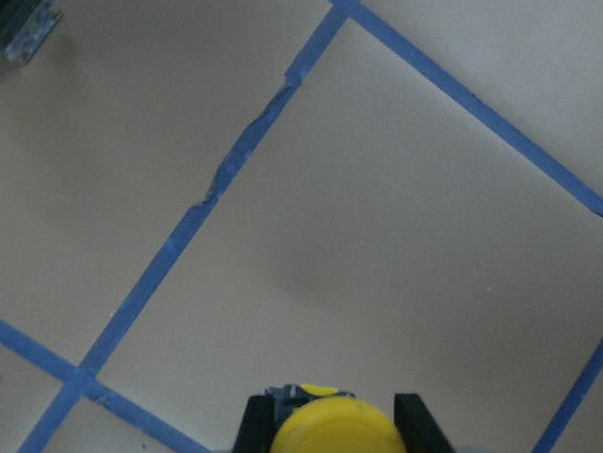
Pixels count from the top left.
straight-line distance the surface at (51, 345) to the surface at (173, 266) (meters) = 0.068
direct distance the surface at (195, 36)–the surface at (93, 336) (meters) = 0.158
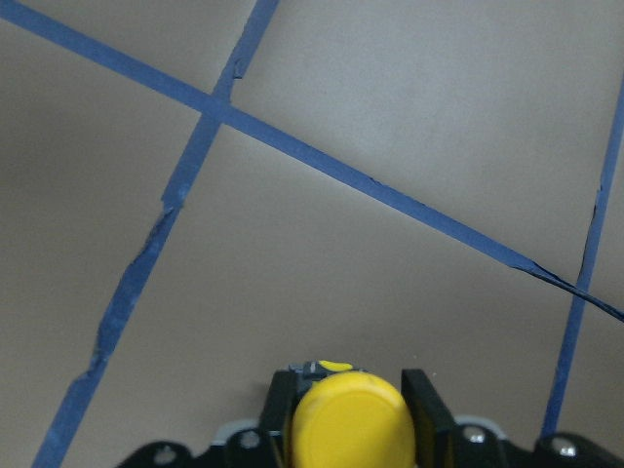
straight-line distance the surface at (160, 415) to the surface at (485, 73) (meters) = 0.259
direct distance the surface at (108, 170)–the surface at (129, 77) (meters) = 0.044
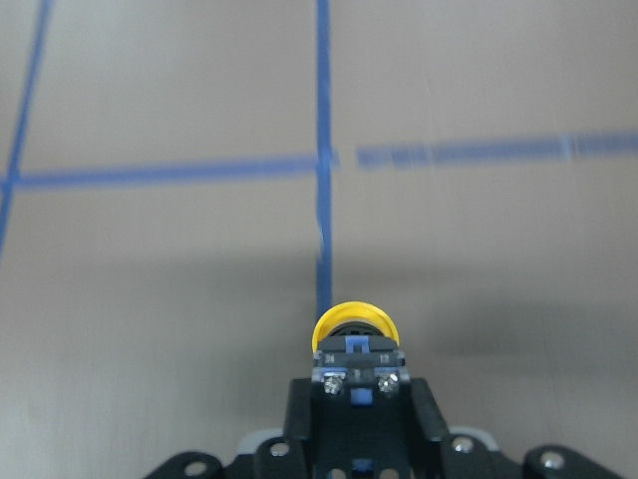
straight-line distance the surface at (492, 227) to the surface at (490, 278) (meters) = 0.033
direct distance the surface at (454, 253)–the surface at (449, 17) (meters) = 0.179
